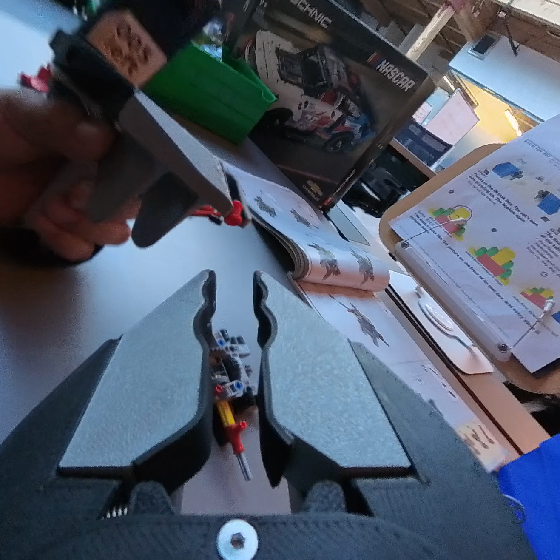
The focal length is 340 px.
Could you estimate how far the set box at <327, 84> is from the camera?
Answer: roughly 680 millimeters
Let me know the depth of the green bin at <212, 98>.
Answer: roughly 592 millimeters
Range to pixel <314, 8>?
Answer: roughly 676 millimeters
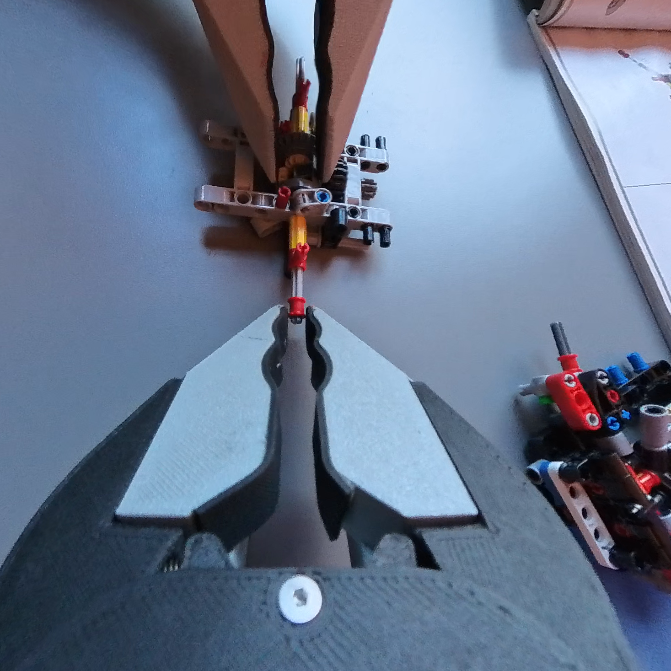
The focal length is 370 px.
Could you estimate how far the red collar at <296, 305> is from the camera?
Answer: roughly 146 millimeters
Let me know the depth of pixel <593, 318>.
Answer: roughly 202 millimeters
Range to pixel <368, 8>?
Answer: roughly 131 millimeters
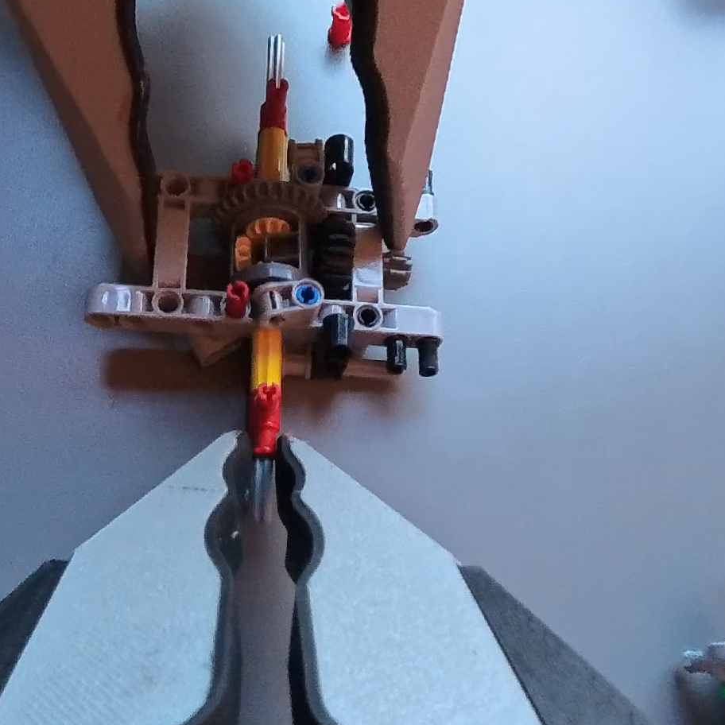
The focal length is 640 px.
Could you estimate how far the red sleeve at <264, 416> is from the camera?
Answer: roughly 146 millimeters
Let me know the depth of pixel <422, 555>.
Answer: roughly 96 millimeters
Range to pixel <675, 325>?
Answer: roughly 199 millimeters
